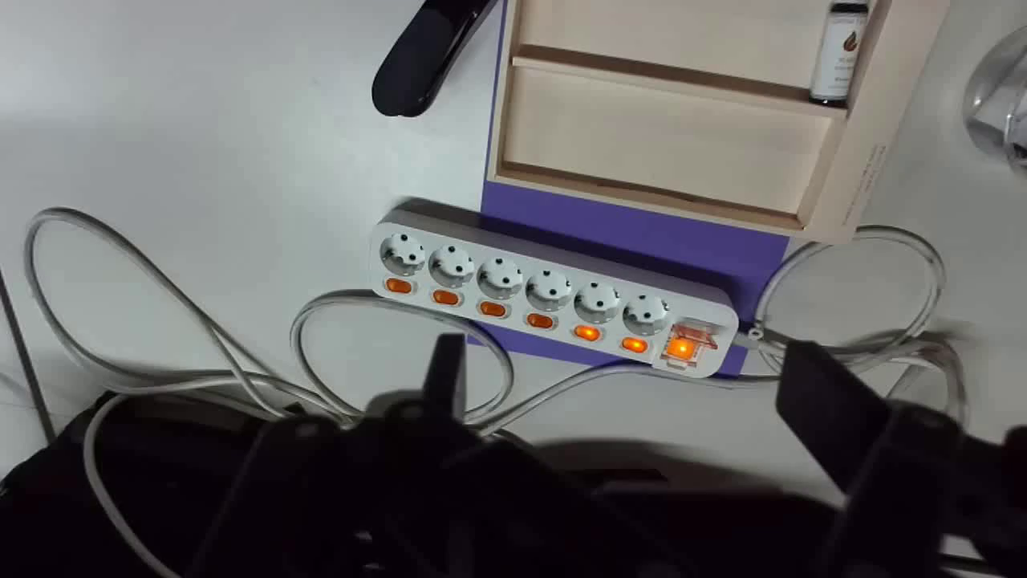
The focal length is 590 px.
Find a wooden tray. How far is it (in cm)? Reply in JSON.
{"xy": [657, 141], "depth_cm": 45.9}
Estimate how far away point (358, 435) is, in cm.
11.5
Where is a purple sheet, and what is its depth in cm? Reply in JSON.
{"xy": [609, 227], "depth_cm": 50.2}
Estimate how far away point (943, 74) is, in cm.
42.0
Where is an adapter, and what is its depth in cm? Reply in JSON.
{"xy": [554, 291], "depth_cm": 51.0}
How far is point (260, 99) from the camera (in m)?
0.48
